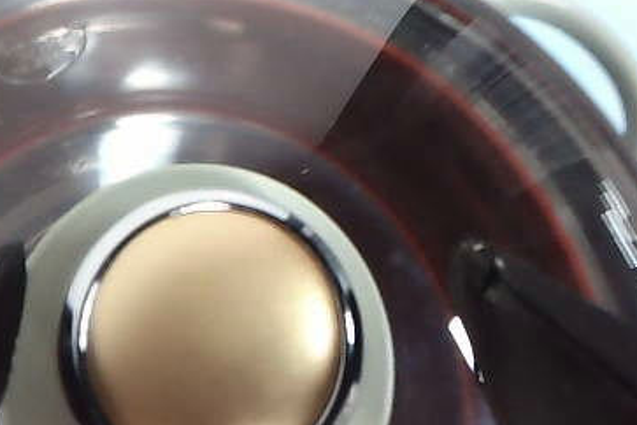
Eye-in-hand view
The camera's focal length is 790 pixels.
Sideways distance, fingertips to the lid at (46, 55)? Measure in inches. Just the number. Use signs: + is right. -2.2
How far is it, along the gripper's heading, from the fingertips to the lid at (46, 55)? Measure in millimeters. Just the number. 100
